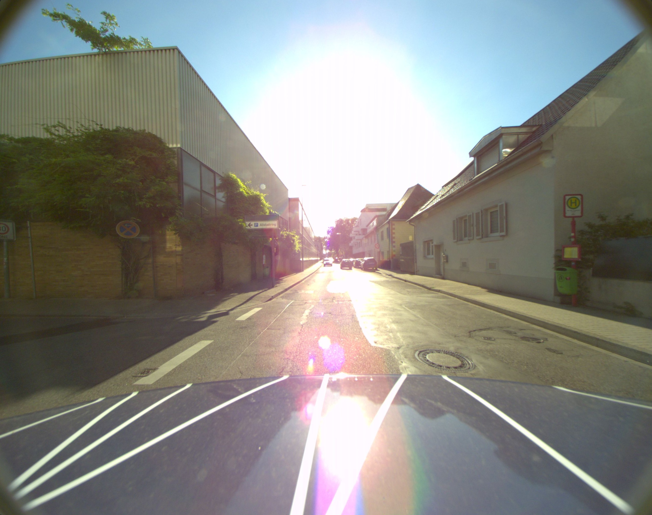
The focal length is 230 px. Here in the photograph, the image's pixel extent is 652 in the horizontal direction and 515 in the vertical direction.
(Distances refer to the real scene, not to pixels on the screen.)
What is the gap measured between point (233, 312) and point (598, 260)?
10306 mm

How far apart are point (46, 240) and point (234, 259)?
661 cm

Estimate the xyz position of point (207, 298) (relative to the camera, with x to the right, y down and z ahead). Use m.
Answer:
(-4.79, 1.53, 9.15)

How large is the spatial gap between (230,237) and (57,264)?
6.04 m

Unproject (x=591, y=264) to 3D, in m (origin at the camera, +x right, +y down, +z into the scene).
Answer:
(7.14, 0.12, 6.20)

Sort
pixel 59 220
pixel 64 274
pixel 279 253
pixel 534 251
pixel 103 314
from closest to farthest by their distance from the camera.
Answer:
pixel 103 314 < pixel 534 251 < pixel 59 220 < pixel 64 274 < pixel 279 253

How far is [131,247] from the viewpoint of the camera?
8.21 meters

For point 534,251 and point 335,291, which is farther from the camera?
point 335,291

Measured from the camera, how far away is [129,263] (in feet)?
26.6

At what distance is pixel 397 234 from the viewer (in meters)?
28.4

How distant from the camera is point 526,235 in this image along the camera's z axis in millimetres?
7675

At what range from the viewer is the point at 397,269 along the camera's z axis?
87.6 ft

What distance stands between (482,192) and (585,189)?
346cm

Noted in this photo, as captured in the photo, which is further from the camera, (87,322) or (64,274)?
(64,274)

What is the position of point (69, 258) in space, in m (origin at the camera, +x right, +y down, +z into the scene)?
(-9.46, -0.05, 8.40)

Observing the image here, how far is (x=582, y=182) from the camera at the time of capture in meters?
6.72

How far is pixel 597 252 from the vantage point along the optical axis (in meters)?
6.32

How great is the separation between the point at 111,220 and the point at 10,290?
16.1ft

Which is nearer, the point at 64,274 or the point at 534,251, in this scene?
the point at 534,251

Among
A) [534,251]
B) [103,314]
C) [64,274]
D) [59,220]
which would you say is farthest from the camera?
[64,274]

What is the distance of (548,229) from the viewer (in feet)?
22.6

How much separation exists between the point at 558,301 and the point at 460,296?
2.61 metres

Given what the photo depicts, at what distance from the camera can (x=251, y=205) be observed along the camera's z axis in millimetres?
13071
